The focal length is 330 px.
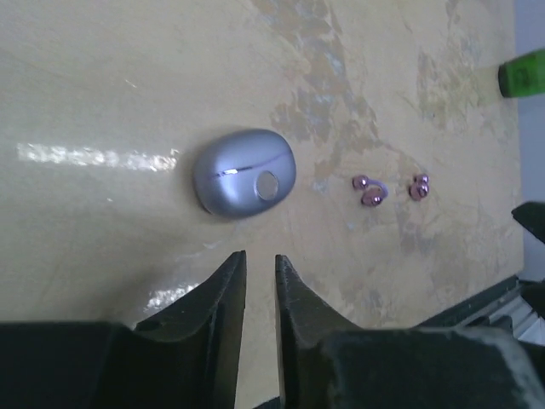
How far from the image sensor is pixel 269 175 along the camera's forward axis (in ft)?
0.602

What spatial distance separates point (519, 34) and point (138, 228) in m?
0.799

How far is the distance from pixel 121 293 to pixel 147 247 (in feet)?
0.081

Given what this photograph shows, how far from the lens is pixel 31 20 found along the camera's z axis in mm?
137

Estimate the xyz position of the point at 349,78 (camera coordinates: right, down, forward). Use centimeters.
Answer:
(6.0, -10.8, 27.9)

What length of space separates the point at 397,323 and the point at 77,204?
0.290m

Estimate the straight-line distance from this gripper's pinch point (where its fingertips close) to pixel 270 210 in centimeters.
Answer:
7.4

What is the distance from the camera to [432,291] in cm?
36.7

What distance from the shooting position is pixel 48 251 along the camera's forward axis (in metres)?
0.139

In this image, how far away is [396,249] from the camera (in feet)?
1.050

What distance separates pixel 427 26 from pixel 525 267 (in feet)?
1.747

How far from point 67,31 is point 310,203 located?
170 mm

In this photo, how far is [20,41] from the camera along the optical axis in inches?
5.32

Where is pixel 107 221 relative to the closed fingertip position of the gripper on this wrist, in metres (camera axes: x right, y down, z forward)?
(-0.071, -0.018, 0.006)

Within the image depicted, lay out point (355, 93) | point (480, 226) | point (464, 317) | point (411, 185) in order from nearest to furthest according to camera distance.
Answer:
point (355, 93), point (411, 185), point (464, 317), point (480, 226)

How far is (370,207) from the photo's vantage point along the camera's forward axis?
292mm

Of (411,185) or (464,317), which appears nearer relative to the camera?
(411,185)

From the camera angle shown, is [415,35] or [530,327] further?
[530,327]

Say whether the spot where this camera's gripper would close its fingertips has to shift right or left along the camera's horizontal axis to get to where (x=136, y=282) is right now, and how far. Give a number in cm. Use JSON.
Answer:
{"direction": "left", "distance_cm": 6.1}

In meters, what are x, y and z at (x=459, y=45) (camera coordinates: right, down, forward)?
(0.242, -0.215, 0.438)

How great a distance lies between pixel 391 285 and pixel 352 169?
0.394 ft

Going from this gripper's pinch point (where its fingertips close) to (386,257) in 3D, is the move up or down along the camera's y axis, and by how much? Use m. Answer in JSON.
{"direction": "down", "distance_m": 0.023}

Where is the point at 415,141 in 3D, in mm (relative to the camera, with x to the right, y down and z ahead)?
(147, -69, 352)

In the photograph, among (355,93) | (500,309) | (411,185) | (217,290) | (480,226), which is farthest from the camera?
(500,309)

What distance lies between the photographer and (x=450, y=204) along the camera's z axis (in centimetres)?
40.4

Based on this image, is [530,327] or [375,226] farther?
[530,327]

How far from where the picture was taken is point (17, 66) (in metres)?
0.134
